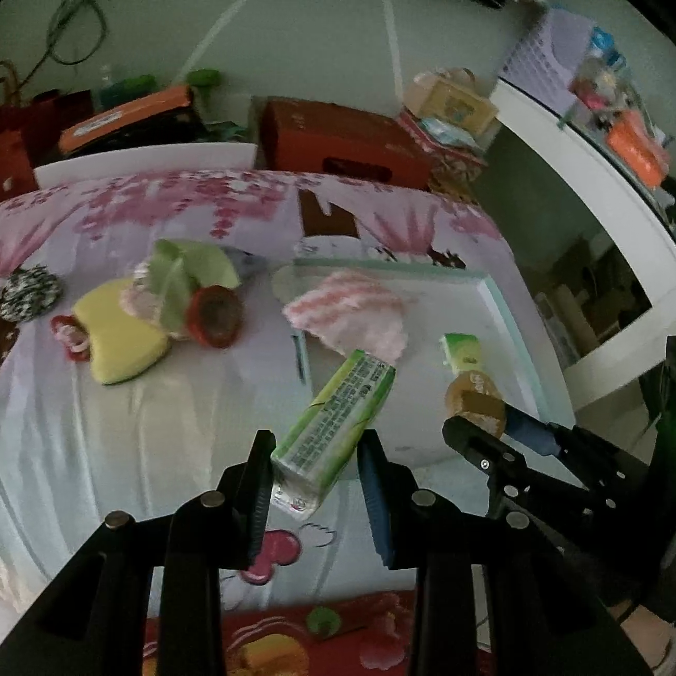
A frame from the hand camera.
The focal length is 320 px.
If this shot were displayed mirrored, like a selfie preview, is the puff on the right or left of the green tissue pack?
left
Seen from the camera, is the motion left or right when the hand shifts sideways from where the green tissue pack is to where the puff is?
right
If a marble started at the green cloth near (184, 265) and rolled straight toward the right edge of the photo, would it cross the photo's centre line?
yes
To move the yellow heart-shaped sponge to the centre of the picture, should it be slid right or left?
right
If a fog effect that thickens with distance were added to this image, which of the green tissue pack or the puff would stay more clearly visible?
the green tissue pack
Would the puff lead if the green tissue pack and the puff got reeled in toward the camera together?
no
